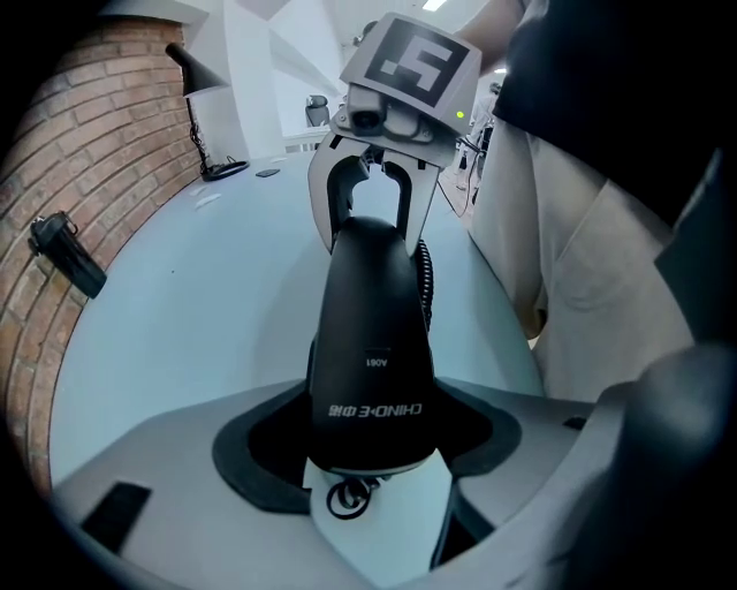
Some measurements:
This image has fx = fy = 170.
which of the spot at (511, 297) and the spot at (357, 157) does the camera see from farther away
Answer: The spot at (511, 297)
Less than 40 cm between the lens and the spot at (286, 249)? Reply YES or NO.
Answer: YES
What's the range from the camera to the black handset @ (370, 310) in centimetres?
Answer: 10.5 cm
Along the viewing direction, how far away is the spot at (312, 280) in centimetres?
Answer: 16.3 cm
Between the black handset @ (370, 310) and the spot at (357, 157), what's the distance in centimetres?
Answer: 12.9 cm
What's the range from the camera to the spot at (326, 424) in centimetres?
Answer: 6.6 cm
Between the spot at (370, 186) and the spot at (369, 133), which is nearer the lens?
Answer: The spot at (369, 133)
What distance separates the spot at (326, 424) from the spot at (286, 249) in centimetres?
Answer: 18.2 cm
